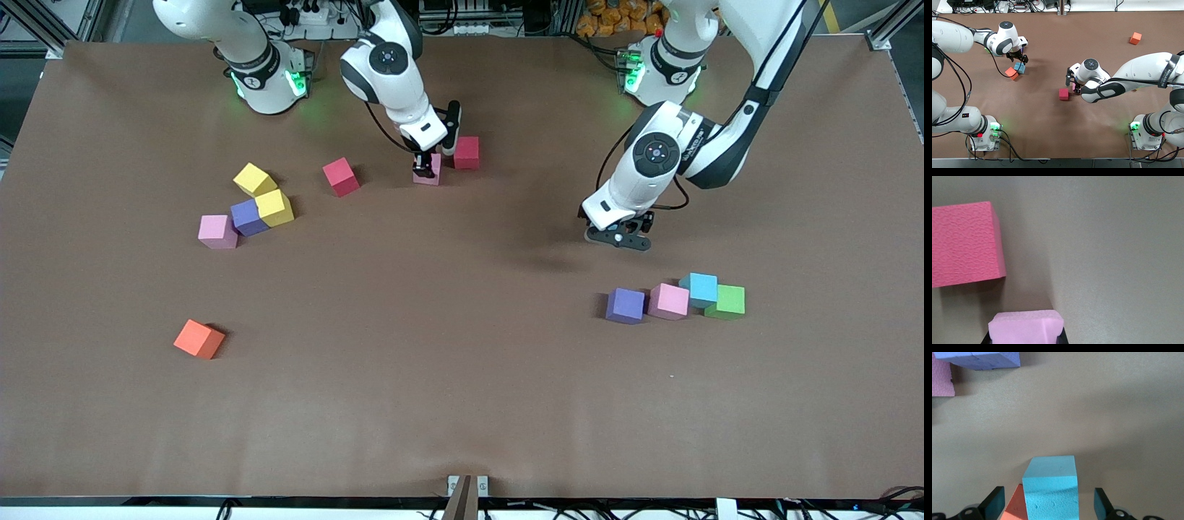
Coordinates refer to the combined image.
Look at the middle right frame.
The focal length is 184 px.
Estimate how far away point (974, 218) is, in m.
0.139
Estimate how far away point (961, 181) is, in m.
0.198
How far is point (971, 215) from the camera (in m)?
0.139
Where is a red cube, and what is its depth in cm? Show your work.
Position in the image: (957, 251)
Endpoints: (954, 205), (963, 283)
Size in the image = √((963 - 954)² + (283 - 205)²) = 79 px
Physical size ≈ 6.0 cm
Depth = focal length · physical size / size in the image = 184 · 6.0 / 79 = 14.0 cm
